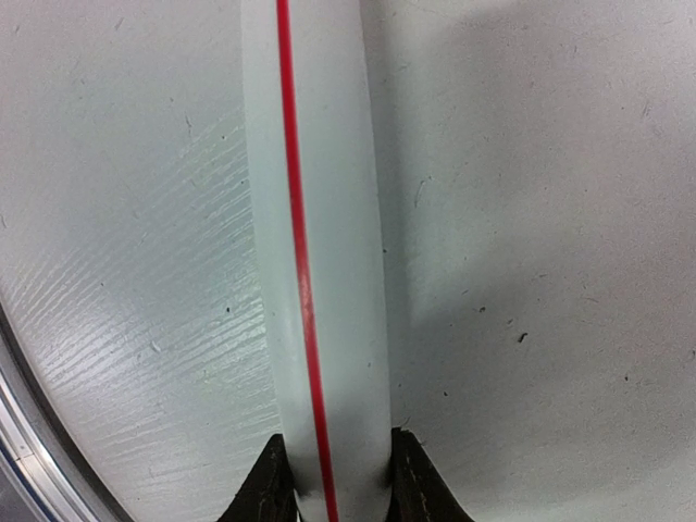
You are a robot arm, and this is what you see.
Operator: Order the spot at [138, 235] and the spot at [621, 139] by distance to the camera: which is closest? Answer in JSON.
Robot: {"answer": "spot at [621, 139]"}
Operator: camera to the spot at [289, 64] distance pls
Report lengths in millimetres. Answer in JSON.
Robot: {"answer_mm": 72}
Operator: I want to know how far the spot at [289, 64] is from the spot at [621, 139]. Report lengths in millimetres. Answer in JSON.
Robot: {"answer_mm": 85}
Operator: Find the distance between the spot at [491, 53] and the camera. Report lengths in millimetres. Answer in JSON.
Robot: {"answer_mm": 79}
